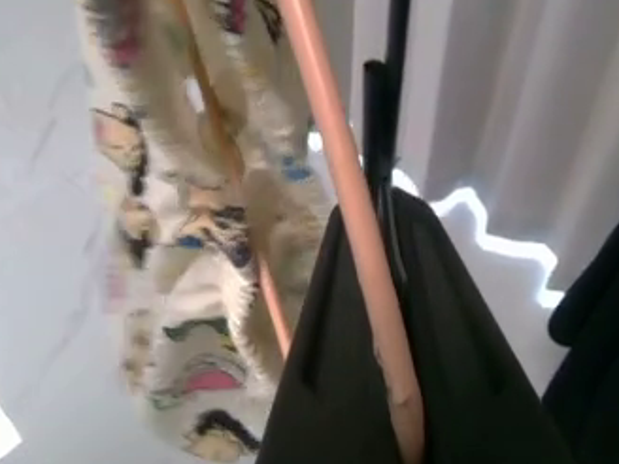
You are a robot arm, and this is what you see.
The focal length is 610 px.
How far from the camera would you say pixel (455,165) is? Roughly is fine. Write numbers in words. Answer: one hundred thirty-six centimetres
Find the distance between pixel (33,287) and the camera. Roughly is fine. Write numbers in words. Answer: one hundred thirty-four centimetres
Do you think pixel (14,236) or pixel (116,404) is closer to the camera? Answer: pixel (116,404)
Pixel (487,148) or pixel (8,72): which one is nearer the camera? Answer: pixel (487,148)
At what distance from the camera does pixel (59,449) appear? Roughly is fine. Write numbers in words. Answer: one hundred thirteen centimetres
